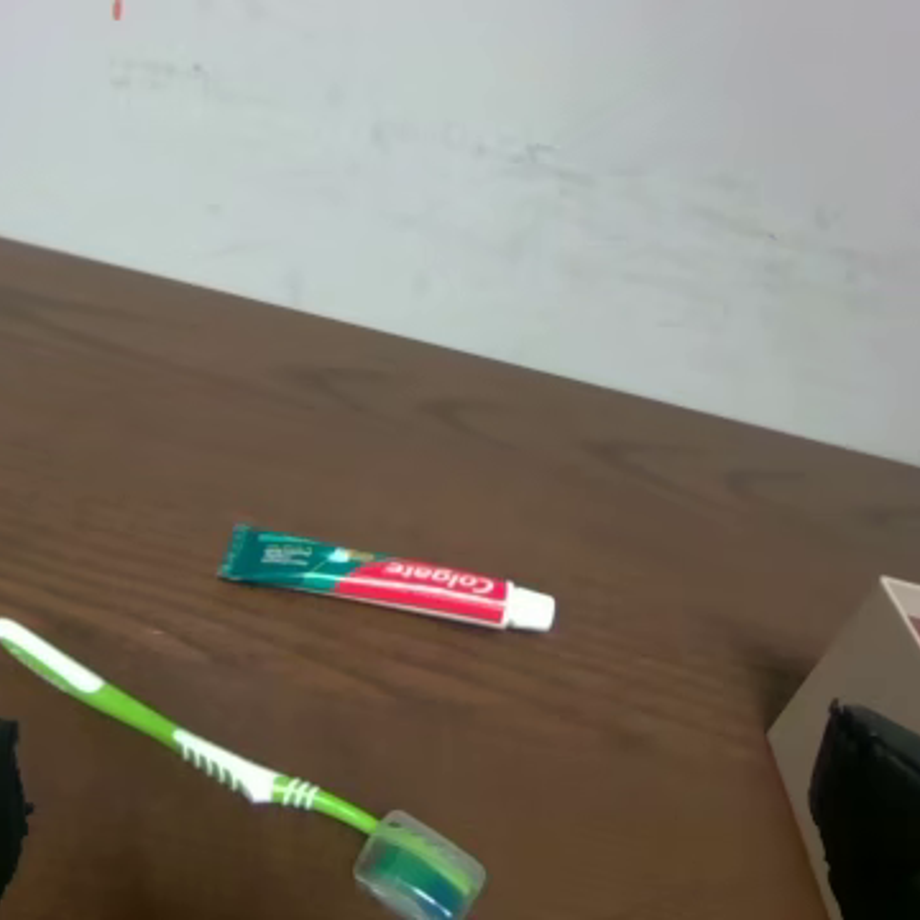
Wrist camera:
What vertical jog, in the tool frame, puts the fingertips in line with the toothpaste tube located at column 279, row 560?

down 12.6 centimeters

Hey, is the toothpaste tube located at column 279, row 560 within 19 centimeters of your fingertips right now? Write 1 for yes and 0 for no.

0

